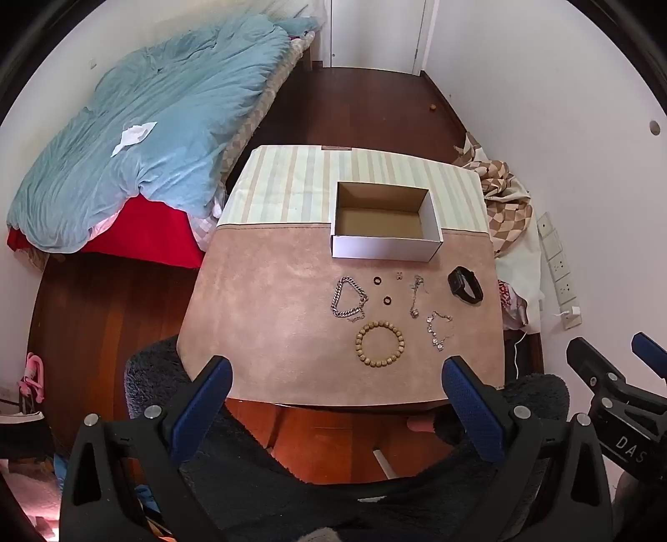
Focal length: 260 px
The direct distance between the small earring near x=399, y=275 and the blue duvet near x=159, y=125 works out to 62.1 cm.
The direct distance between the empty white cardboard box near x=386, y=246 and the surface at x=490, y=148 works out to 117.7 cm.
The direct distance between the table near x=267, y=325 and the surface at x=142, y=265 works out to 93.2 cm.
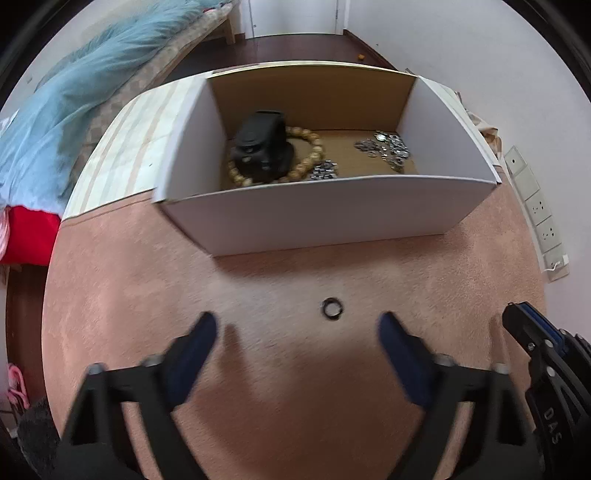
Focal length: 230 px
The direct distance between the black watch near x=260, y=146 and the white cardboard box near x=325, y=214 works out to 5.2 cm.
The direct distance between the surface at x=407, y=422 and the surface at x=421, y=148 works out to 21.0 cm.
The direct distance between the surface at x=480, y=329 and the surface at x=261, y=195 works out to 17.8 cm.
